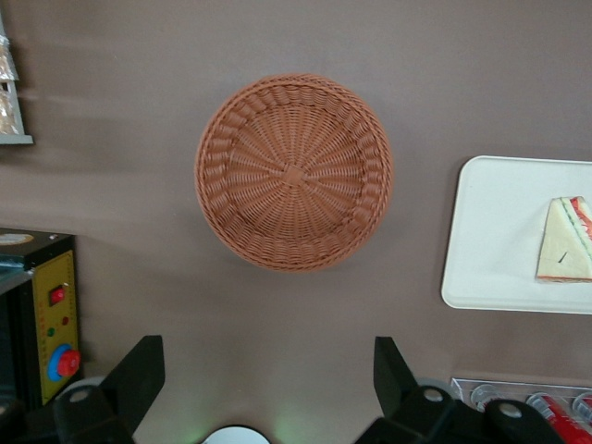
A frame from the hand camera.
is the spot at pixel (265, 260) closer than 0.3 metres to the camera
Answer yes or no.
no
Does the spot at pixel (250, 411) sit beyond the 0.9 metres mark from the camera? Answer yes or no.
no
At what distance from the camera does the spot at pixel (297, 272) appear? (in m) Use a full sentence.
In this image, the depth of the spot at pixel (297, 272) is roughly 0.569 metres.
